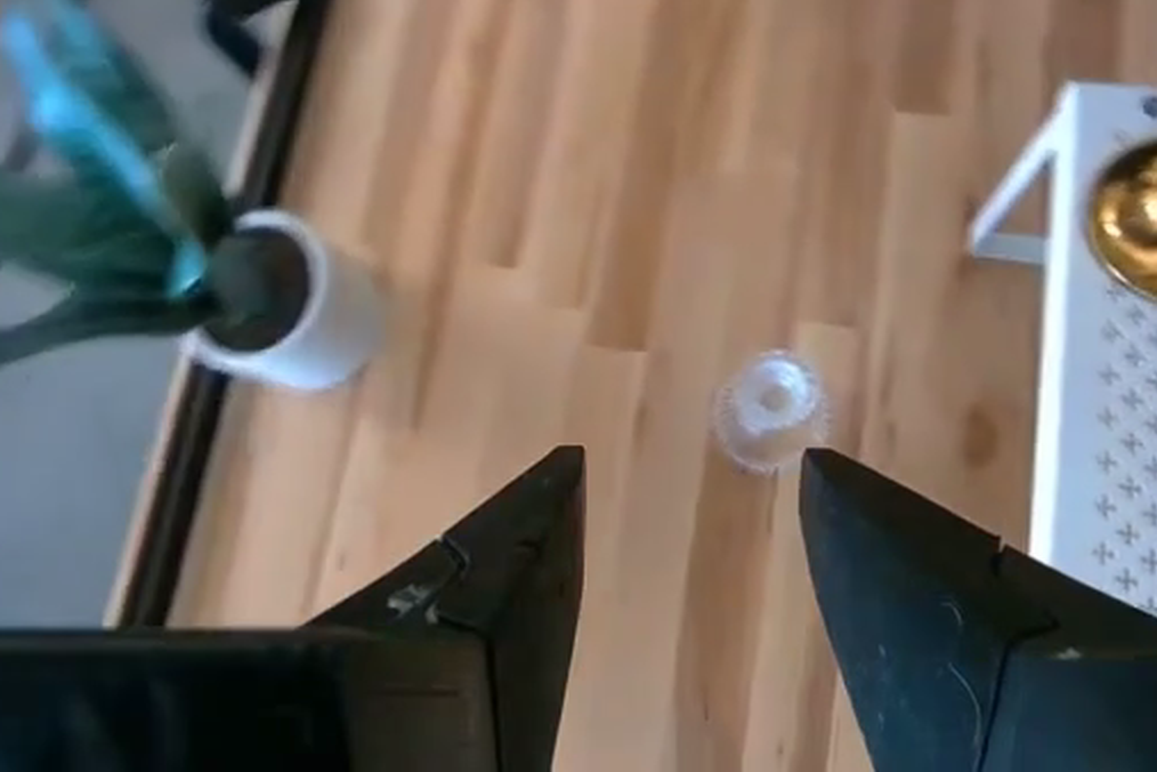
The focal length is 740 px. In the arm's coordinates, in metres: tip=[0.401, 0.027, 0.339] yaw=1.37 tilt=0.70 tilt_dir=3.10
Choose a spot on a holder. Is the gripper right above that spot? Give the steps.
Holder: pixel (767, 407)
Spot straight below the gripper: (728, 592)
Error right in the picture: about 0.024 m
Error up in the picture: about 0.080 m
Picture right, in the arm's axes = (cos(yaw), sin(yaw)) = (cos(1.37), sin(1.37)) = (0.199, 0.980)
Picture up, in the arm's axes = (-sin(yaw), cos(yaw)) = (-0.980, 0.199)
Move = error right * picture right + error up * picture up = 0.024 * (0.199, 0.980) + 0.080 * (-0.980, 0.199) = (-0.074, 0.039) m
New position = tip + move = (0.401, 0.027) + (-0.074, 0.039) = (0.327, 0.066) m
Length of the move = sqrt((-0.074)^2 + 0.039^2) = 0.084 m
Lined up (within 0.02 m)? 0.084 >= 0.02, so no
